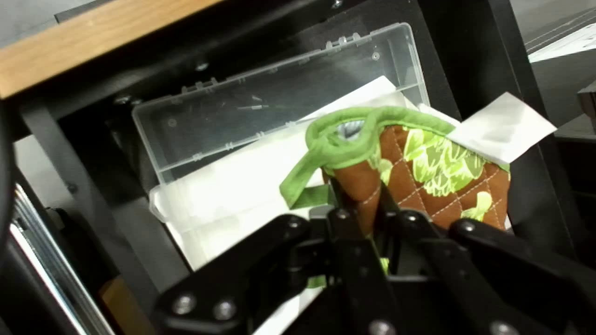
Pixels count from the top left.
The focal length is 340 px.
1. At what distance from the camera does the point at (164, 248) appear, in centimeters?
22 centimeters
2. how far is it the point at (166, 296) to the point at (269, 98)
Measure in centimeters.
18 centimeters
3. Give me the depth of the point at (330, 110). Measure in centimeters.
25 centimeters
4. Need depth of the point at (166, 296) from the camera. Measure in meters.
0.09 meters
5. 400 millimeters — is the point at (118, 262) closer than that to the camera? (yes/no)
yes
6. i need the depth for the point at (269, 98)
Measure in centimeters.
25 centimeters
